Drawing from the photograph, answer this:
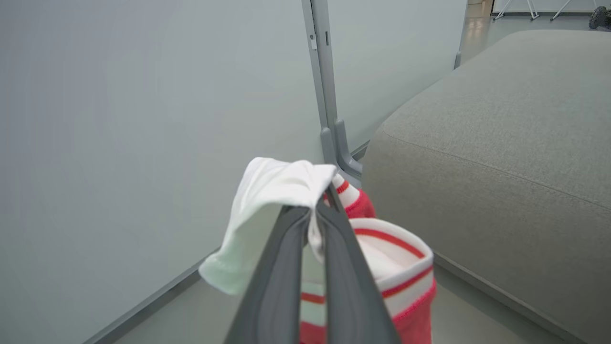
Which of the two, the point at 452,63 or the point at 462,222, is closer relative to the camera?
the point at 462,222

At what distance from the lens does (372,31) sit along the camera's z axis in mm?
739

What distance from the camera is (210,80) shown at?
0.47 m

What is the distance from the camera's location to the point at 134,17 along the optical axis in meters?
0.36

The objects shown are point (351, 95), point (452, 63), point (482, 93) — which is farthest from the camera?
point (452, 63)

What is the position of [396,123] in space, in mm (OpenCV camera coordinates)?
(196, -85, 500)

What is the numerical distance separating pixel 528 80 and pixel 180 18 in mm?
731

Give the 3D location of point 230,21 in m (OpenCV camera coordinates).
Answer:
(-0.152, -0.285, 0.458)

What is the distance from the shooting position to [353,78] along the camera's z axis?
2.483ft

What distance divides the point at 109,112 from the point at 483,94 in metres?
0.72

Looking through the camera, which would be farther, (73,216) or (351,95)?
(351,95)

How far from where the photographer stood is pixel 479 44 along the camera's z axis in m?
2.34

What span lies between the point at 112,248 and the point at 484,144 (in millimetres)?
718

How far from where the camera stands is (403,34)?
0.85m

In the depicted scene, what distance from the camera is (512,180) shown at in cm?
33.5

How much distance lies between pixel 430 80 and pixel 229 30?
1032mm

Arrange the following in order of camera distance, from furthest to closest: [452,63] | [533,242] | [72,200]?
1. [452,63]
2. [72,200]
3. [533,242]

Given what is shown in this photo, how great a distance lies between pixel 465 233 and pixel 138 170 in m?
0.61

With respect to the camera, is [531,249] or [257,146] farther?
[257,146]

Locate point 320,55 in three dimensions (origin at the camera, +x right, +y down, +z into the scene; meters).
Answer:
(0.040, -0.302, 0.648)

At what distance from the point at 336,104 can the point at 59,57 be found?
0.64m

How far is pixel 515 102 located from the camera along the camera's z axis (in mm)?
435

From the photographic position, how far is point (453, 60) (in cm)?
123.7
